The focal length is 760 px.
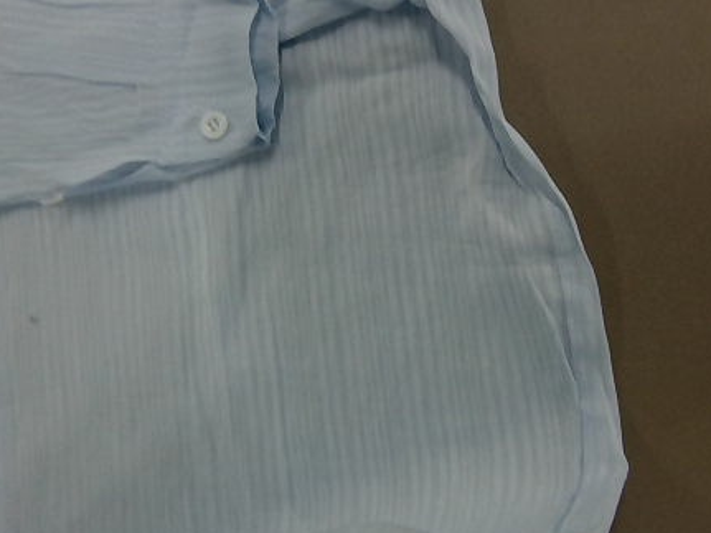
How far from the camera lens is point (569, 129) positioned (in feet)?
0.953

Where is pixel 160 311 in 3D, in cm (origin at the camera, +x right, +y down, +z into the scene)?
(-8.4, 1.9, 33.7)

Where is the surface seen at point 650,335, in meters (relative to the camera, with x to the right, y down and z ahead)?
(0.109, 0.026, 0.278)

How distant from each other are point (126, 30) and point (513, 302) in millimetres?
213

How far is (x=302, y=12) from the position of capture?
0.321 metres

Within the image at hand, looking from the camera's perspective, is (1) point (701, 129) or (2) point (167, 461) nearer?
(1) point (701, 129)

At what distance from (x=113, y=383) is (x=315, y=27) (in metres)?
0.178

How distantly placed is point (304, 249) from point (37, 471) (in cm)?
15.8

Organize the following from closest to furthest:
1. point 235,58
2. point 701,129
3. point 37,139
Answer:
1. point 701,129
2. point 235,58
3. point 37,139

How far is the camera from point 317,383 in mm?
314

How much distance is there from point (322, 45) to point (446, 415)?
161 mm

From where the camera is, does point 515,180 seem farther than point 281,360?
No

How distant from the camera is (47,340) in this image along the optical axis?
354 millimetres

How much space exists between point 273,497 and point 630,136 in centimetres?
20.1

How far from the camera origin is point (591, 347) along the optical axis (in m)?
0.281

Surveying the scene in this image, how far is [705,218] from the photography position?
0.899 feet

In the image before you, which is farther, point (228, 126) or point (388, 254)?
point (228, 126)

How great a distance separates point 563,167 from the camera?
29.1 cm

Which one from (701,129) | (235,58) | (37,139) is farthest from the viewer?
(37,139)

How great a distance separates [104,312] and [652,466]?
0.235 metres

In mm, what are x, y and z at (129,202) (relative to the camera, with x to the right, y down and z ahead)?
(-101, -29, 346)

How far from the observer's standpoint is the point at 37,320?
1.169 feet

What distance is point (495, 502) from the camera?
11.45 inches
